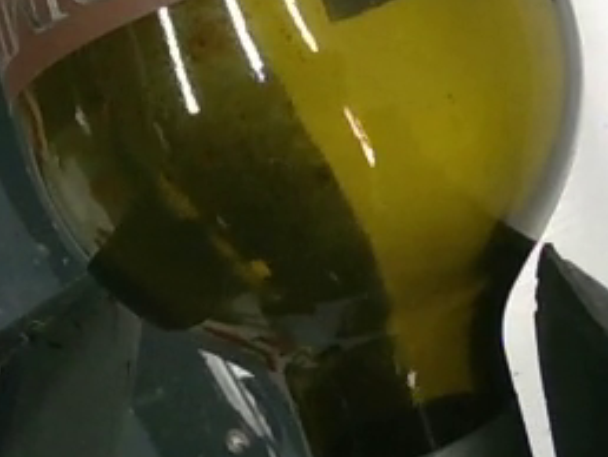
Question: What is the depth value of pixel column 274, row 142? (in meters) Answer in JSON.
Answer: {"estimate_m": 0.099}

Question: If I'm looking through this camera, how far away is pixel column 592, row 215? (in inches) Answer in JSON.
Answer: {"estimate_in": 15.4}

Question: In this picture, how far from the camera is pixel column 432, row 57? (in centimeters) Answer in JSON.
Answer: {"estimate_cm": 9.9}

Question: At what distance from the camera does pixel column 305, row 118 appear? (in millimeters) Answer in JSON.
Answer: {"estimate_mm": 98}

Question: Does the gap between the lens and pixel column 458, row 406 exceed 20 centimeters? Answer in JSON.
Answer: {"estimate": false}

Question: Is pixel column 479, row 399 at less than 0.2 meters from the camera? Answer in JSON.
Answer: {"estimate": true}

